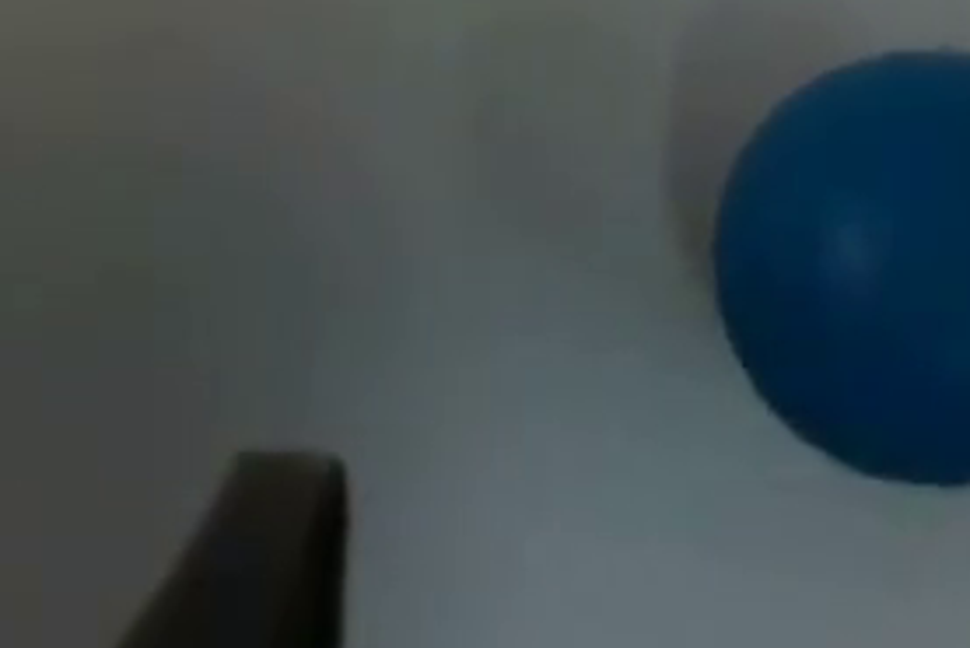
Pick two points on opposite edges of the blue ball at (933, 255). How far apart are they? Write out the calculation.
True size ~ 4.2 cm
Edges: (933, 54), (933, 485)
Size in pixels = 485 - 54 = 431 px
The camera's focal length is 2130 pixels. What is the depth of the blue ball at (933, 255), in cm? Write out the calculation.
Depth = focal length * true size / size in pixels = 2130 * 4.2 / 431 = 20.8 cm
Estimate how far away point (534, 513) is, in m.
0.24
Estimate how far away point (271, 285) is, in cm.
23.3
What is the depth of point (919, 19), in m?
0.23
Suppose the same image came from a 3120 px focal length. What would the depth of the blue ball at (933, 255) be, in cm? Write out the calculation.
Depth = focal length * true size / size in pixels = 3120 * 4.2 / 431 = 30.4 cm
